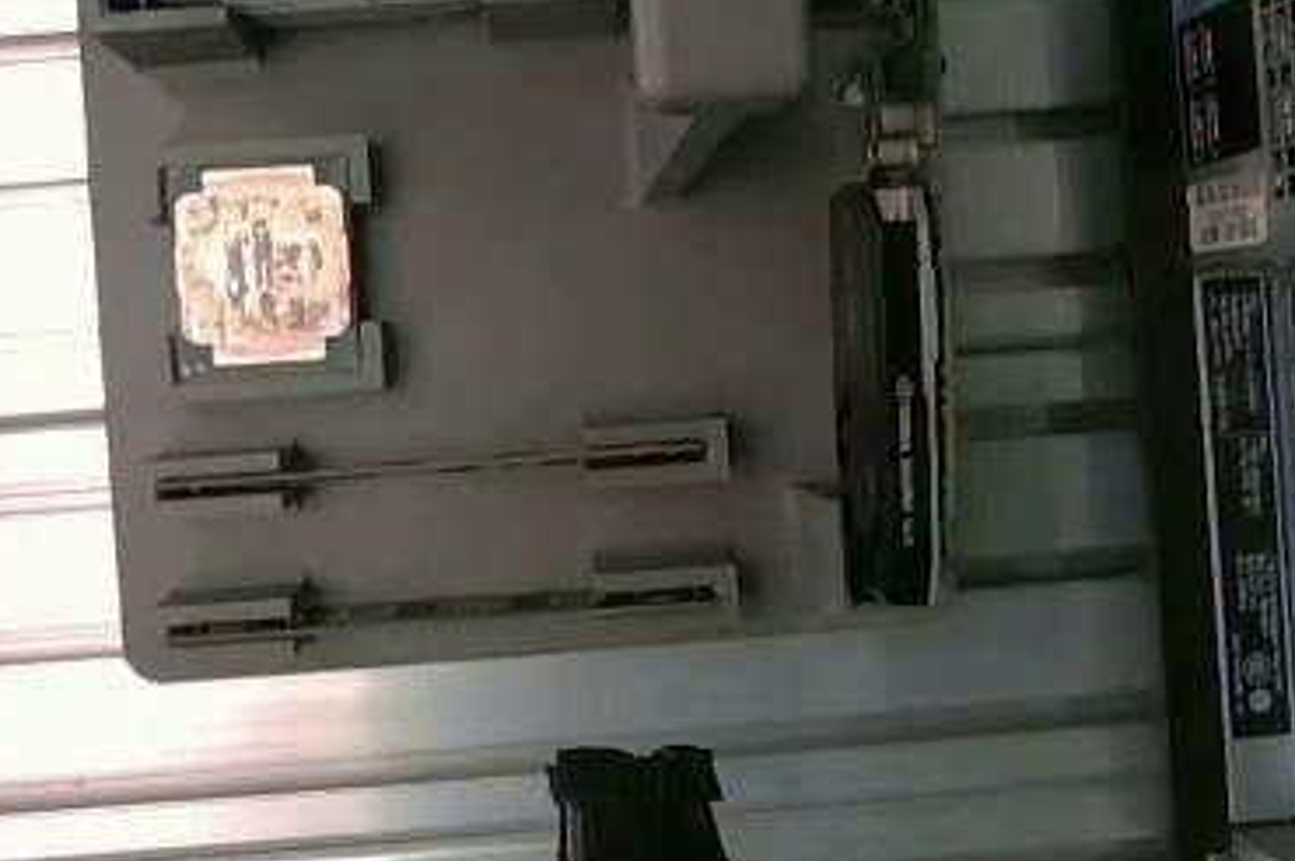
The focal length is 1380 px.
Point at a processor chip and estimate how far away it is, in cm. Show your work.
Position in the image: (264, 239)
Opposite edges: (257, 171), (269, 363)
Size in pixels = sqrt((269 - 257)^2 + (363 - 171)^2) = 192 px
Physical size ≈ 4.8 cm
Distance = focal length * physical size / size in pixels = 1380 * 4.8 / 192 = 34.5 cm
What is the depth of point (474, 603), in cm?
35.7
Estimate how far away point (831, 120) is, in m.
0.359
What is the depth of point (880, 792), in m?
0.369
